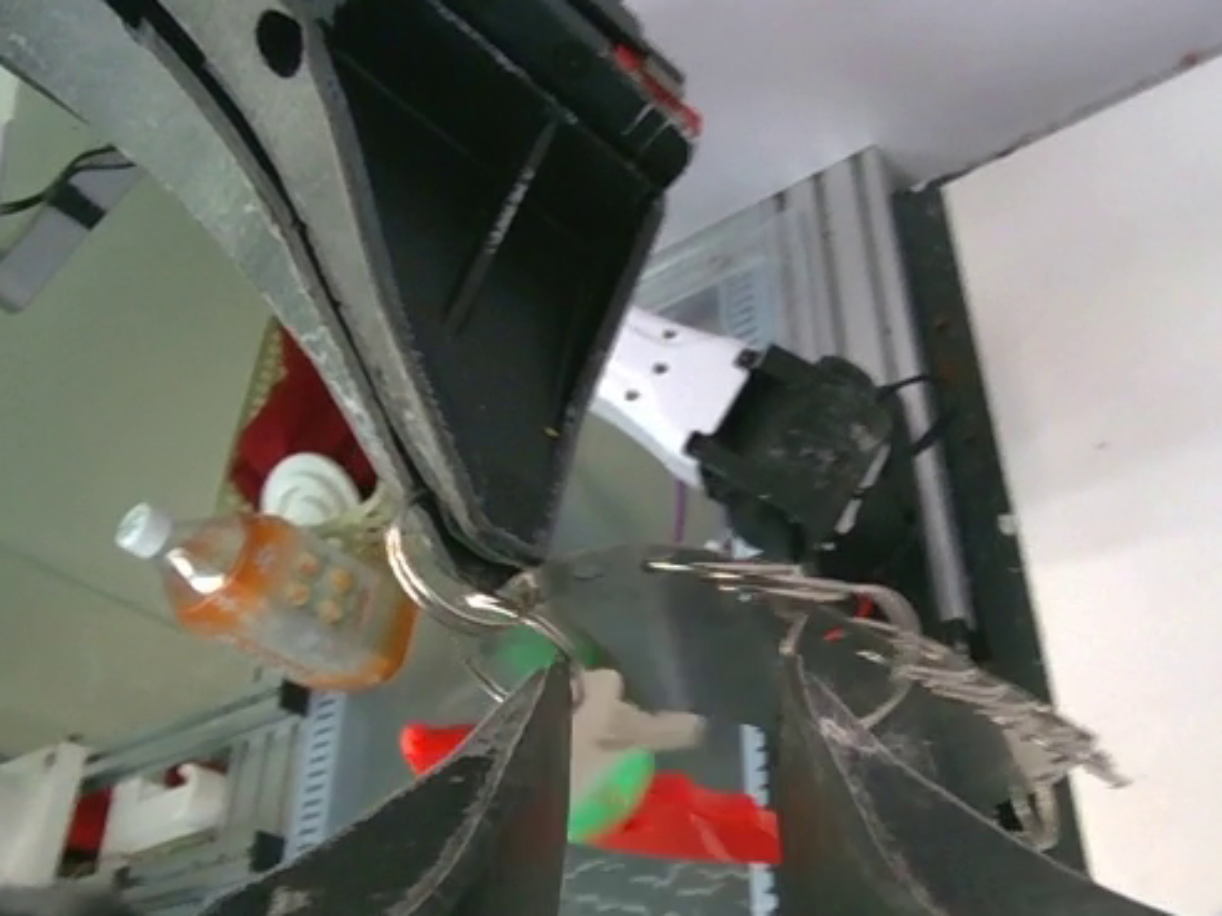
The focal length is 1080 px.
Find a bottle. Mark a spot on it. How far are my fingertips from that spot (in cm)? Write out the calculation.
Where the fingertips would meet: at (671, 687), depth ≈ 14.9 cm
Bottle: at (275, 588), depth ≈ 67.7 cm
Forward = object depth − fingertip depth = 67.7 − 14.9 = 52.8 cm
Right of the fingertips ≈ -25.6 cm
Down from the fingertips ≈ -0.2 cm
Straight-line distance = √(forward² + right² + down²) = √(52.8² + (-25.6)² + (-0.2)²) = 58.7 cm
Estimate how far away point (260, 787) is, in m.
0.800
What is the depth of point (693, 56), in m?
0.681
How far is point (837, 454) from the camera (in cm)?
48.0
